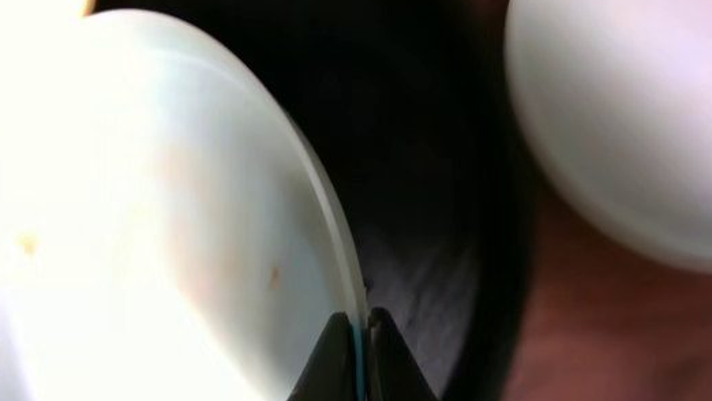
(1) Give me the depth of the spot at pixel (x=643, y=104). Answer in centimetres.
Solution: about 21.4 centimeters
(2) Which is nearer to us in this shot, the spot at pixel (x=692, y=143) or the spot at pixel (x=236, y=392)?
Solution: the spot at pixel (x=236, y=392)
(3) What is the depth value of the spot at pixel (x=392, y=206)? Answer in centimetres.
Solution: about 20.2 centimeters
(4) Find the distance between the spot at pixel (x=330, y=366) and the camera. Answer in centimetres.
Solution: about 7.0 centimeters
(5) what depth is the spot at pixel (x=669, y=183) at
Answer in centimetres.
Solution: about 20.9 centimeters
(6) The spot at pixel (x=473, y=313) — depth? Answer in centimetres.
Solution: about 19.9 centimeters
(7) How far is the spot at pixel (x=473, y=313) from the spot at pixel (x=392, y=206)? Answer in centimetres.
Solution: about 5.9 centimeters
